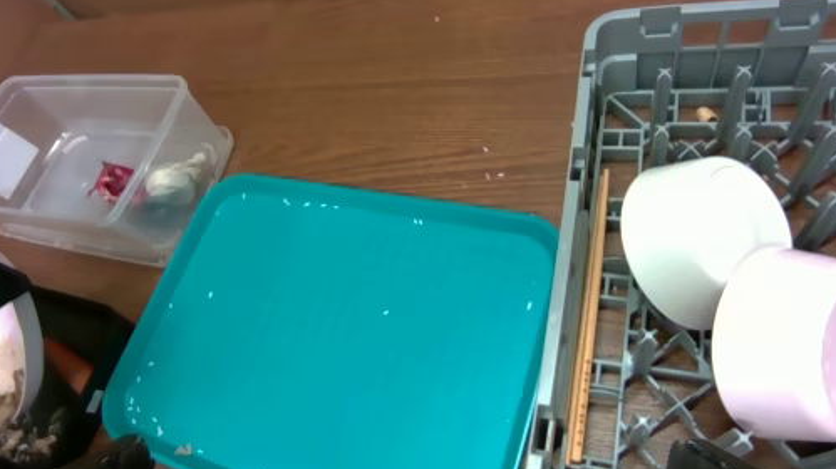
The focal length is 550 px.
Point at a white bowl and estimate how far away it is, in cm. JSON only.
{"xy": [701, 211], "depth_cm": 32.5}
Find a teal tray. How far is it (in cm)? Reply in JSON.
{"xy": [332, 359], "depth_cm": 49.5}
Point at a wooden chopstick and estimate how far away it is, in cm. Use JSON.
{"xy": [595, 252], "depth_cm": 44.1}
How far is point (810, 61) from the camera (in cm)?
43.0
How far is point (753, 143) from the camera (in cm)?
41.9
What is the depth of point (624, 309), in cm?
43.3
